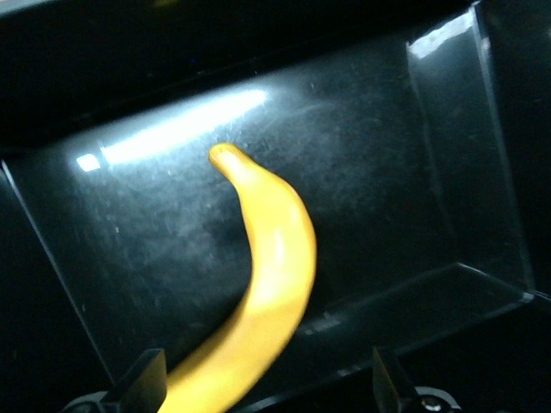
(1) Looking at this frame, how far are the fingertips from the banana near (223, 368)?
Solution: ~5.0 centimetres
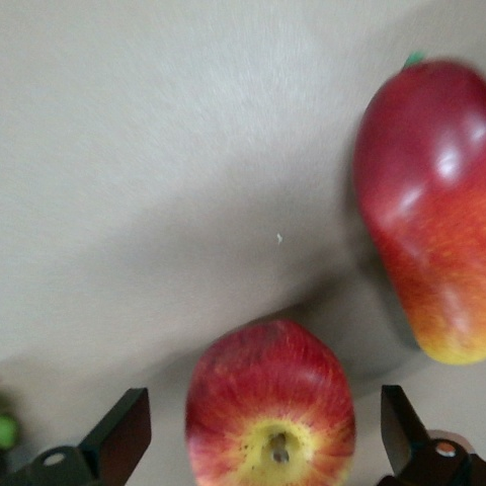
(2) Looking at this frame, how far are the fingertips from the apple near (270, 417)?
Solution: ~2.3 centimetres
